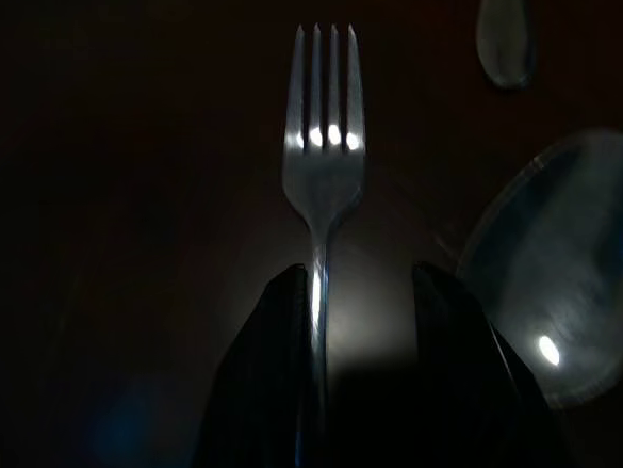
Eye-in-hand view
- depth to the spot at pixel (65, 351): 0.106 m
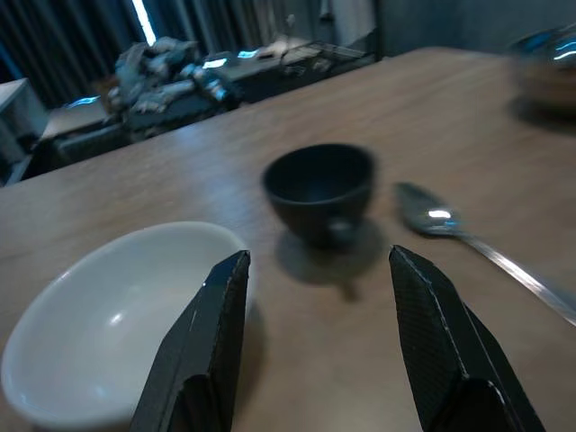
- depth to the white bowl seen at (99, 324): 0.254 m
